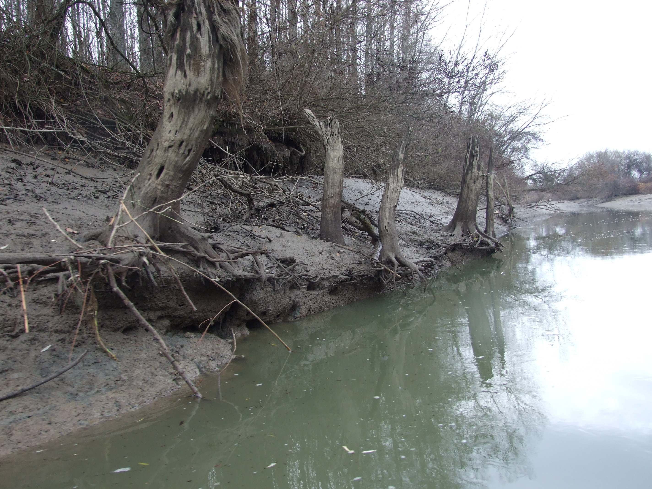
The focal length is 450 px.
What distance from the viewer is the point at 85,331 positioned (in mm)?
3998

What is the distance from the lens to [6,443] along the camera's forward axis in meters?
2.98

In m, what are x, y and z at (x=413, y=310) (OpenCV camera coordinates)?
(1.21, 0.91, 6.24)

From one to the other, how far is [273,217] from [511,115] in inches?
598

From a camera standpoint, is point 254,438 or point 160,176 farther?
point 160,176

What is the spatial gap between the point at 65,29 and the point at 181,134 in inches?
162

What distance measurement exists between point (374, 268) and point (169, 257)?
363 centimetres

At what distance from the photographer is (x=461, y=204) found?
10500 millimetres

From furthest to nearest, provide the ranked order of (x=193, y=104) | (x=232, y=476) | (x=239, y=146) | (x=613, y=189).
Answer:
(x=613, y=189) → (x=239, y=146) → (x=193, y=104) → (x=232, y=476)

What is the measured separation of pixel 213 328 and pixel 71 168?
11.0ft

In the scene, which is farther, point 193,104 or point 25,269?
point 193,104

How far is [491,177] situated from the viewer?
1200 cm

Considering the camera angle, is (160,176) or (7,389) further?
(160,176)

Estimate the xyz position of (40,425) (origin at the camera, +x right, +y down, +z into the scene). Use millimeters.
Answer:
(-2002, 1269, 3166)

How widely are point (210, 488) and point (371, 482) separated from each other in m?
0.94

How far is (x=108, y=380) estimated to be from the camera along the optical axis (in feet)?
12.3

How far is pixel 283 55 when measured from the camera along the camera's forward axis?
26.0 ft

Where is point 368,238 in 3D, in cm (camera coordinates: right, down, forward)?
(77, -11, 813)

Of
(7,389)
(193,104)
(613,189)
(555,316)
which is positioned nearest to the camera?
(7,389)

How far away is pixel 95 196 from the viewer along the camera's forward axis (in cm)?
596

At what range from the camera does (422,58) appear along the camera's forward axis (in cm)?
989

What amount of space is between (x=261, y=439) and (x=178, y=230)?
2.55m

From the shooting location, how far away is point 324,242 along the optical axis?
7.05 meters
